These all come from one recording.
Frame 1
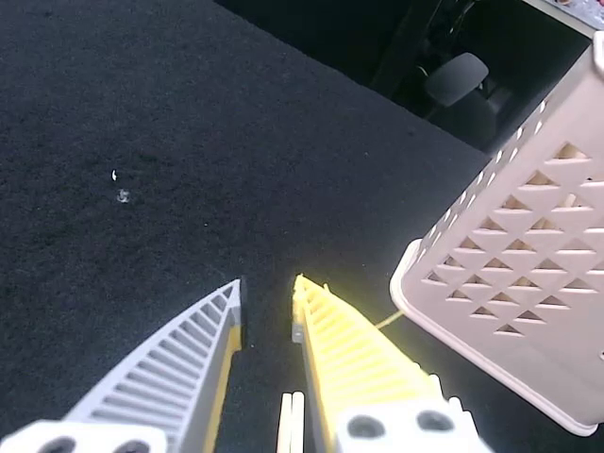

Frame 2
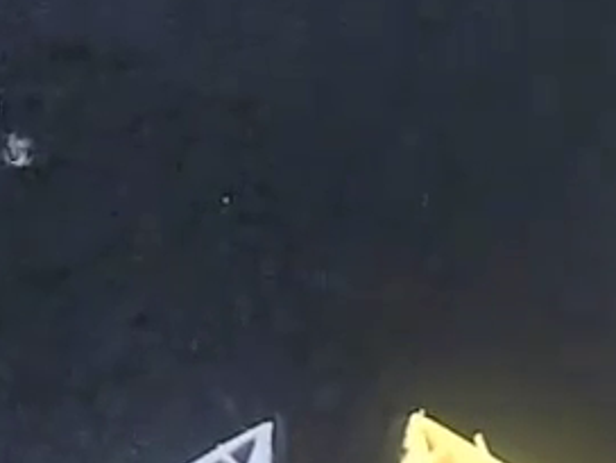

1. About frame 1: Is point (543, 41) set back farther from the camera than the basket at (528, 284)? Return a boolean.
true
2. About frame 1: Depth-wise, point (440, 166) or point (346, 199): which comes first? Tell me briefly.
Point (346, 199) is closest.
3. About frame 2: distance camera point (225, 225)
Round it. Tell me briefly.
23 cm, roughly.
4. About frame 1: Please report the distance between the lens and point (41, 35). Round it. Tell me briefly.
The depth is 31 cm.
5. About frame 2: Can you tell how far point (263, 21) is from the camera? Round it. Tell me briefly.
About 28 cm.
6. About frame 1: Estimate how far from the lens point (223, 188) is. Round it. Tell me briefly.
Roughly 27 cm from the viewpoint.
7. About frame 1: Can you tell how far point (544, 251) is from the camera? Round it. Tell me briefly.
Its depth is about 20 cm.
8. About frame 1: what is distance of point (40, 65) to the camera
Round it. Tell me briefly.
Its depth is about 29 cm.
